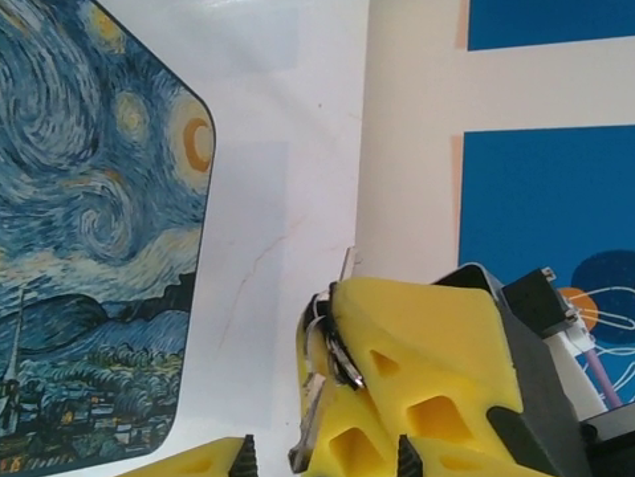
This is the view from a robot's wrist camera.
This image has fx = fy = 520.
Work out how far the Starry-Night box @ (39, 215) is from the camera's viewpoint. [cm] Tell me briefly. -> The z-distance from the camera to the Starry-Night box @ (39, 215) is 12.9 centimetres.
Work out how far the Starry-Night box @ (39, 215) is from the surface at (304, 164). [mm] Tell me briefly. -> The estimated distance from the surface at (304, 164) to the Starry-Night box @ (39, 215) is 382 millimetres.
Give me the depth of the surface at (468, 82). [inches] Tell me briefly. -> The distance between the lens and the surface at (468, 82) is 27.9 inches.
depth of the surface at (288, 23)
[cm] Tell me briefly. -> The surface at (288, 23) has a depth from the camera of 46.5 centimetres.
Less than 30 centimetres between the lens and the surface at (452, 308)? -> yes
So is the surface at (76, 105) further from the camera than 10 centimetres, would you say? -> yes
